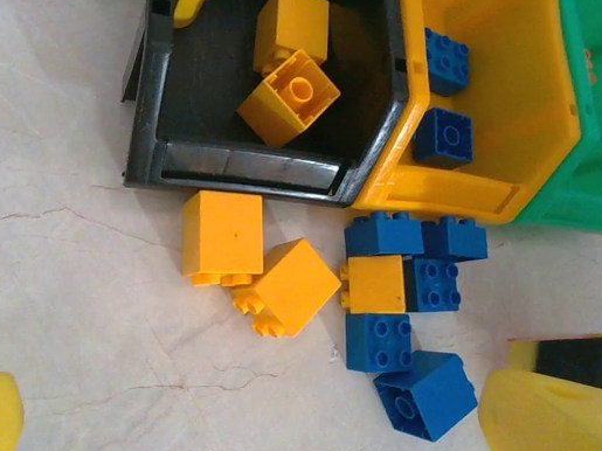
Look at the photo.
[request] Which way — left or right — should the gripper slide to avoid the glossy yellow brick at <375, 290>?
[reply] left
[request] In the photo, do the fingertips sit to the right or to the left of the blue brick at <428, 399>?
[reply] left
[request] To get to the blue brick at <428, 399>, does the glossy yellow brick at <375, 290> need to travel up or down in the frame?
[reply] down
